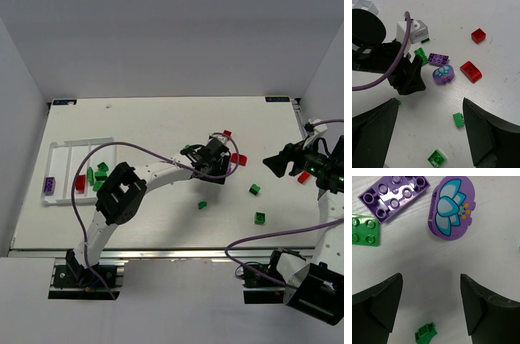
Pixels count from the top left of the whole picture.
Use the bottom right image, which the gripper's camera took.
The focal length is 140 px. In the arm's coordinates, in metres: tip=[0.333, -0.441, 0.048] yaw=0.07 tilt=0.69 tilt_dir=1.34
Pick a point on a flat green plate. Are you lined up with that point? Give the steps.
Flat green plate: pixel (352, 230)
Spot straight below the gripper: (426, 268)
Offset right in the picture ≈ -0.079 m
Offset up in the picture ≈ 0.050 m
Picture right, in the arm's axes = (cos(yaw), sin(yaw)) = (cos(0.07), sin(0.07)) = (0.998, 0.070)
Picture up, in the arm's axes = (-sin(yaw), cos(yaw)) = (-0.070, 0.998)
Move = offset right × picture right + offset up × picture up = -0.079 × (0.998, 0.070) + 0.050 × (-0.070, 0.998) = (-0.082, 0.044) m
New position = tip + move = (0.333, -0.441) + (-0.082, 0.044) = (0.251, -0.397) m
Distance to move = √((-0.082)² + 0.044²) = 0.093 m
Lined up (within 0.02 m)? 0.093 ≥ 0.02, so no
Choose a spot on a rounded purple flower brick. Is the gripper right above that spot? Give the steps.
Rounded purple flower brick: pixel (451, 207)
Spot straight below the gripper: (426, 268)
Offset right in the picture ≈ 0.021 m
Offset up in the picture ≈ 0.071 m
Picture right, in the arm's axes = (cos(yaw), sin(yaw)) = (cos(0.07), sin(0.07)) = (0.998, 0.070)
Picture up, in the arm's axes = (-sin(yaw), cos(yaw)) = (-0.070, 0.998)
Move = offset right × picture right + offset up × picture up = 0.021 × (0.998, 0.070) + 0.071 × (-0.070, 0.998) = (0.016, 0.072) m
New position = tip + move = (0.333, -0.441) + (0.016, 0.072) = (0.349, -0.369) m
Distance to move = √(0.016² + 0.072²) = 0.074 m
Lined up (within 0.02 m)? 0.074 ≥ 0.02, so no
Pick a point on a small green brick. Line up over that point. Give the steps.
Small green brick: pixel (425, 331)
Spot straight below the gripper: (426, 268)
Offset right in the picture ≈ -0.004 m
Offset up in the picture ≈ -0.092 m
Picture right, in the arm's axes = (cos(yaw), sin(yaw)) = (cos(0.07), sin(0.07)) = (0.998, 0.070)
Picture up, in the arm's axes = (-sin(yaw), cos(yaw)) = (-0.070, 0.998)
Move = offset right × picture right + offset up × picture up = -0.004 × (0.998, 0.070) + (-0.092) × (-0.070, 0.998) = (0.002, -0.092) m
New position = tip + move = (0.333, -0.441) + (0.002, -0.092) = (0.335, -0.533) m
Distance to move = √(0.002² + (-0.092)²) = 0.092 m
Lined up to begin with (within 0.02 m)? 0.092 ≥ 0.02, so no
